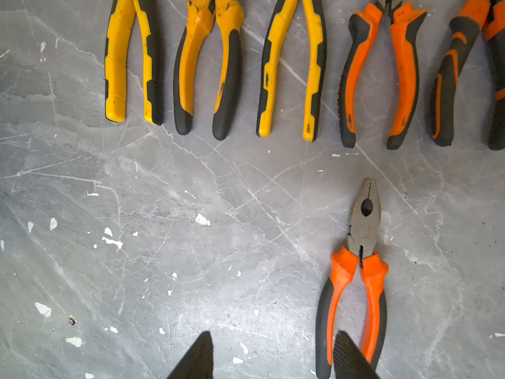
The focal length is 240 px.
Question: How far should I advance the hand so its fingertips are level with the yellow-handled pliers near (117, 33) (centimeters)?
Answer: Approximately 19.2 cm

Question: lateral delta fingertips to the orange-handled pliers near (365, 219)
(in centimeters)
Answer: 7.4 cm right

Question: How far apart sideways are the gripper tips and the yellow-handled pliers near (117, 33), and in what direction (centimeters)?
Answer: 13.8 cm left

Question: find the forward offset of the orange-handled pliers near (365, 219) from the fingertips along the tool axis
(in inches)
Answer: Approximately 3.9 in

